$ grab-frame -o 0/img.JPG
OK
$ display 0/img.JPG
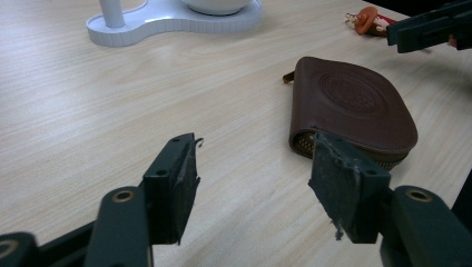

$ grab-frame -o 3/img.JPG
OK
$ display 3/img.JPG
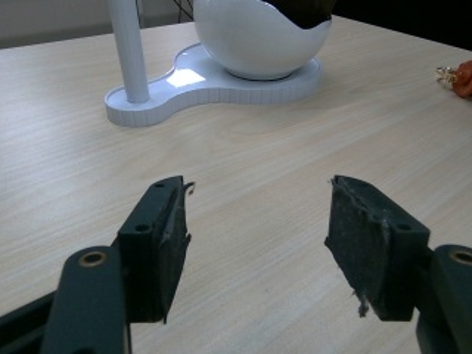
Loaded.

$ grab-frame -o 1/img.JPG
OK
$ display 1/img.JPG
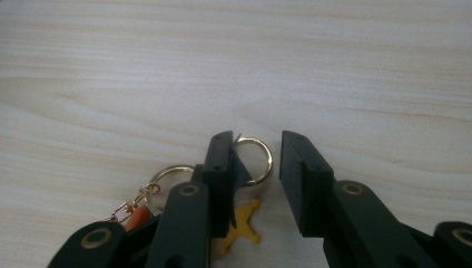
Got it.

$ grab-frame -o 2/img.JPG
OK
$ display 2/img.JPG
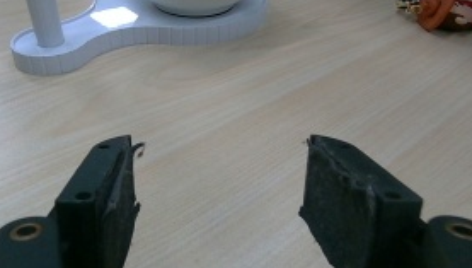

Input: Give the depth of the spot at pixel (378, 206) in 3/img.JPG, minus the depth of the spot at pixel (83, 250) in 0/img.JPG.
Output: 2.1cm.
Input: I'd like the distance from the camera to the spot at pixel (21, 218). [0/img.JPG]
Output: 12.2cm.
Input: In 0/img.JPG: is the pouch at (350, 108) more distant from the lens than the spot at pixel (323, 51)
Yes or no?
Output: No.
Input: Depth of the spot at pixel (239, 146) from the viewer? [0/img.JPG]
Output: 17.4cm.
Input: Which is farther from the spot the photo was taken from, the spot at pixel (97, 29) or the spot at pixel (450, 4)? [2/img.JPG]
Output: The spot at pixel (450, 4).
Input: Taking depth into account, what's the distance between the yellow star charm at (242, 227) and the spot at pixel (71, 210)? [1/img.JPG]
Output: 9.2cm.
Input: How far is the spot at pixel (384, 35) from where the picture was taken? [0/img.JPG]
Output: 35.6cm.
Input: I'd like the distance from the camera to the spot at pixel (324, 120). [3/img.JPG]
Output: 28.9cm.
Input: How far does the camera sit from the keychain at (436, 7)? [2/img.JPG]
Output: 35.0cm.
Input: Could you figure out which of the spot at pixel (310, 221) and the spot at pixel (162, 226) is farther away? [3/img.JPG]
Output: The spot at pixel (310, 221).
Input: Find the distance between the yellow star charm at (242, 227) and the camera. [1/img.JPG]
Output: 11.8cm.
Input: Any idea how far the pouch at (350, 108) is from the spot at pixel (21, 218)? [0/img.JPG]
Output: 20.8cm.
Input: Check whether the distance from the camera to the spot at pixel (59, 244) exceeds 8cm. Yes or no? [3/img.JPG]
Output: Yes.
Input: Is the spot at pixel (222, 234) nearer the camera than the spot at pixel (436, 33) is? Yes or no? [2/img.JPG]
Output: Yes.
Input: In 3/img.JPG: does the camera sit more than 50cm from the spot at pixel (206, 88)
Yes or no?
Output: No.
